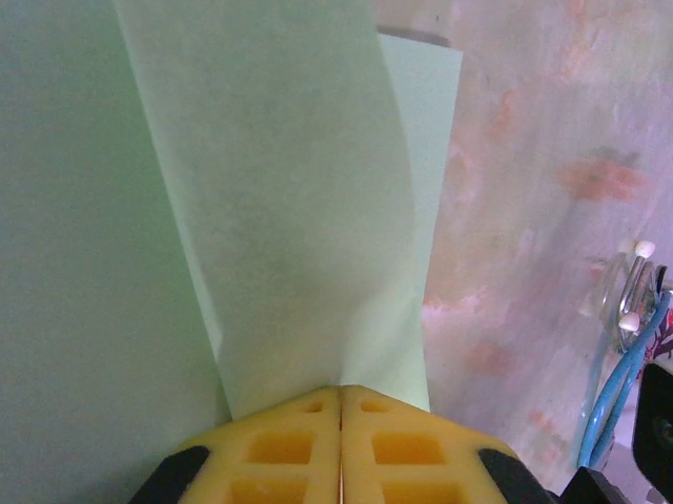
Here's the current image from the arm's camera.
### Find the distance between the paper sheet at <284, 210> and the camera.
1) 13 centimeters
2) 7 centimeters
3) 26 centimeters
2)

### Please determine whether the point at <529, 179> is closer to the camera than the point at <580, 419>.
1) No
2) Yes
2)

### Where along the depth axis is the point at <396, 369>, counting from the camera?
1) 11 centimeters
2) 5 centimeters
1)

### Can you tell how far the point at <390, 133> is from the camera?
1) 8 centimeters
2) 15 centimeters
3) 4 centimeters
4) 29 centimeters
1)

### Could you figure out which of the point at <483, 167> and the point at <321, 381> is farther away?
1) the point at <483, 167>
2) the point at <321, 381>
1)

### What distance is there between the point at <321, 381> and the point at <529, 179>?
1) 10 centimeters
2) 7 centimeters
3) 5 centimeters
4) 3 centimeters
1)

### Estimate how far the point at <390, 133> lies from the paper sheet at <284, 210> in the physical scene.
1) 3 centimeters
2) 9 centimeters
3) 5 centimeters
1)

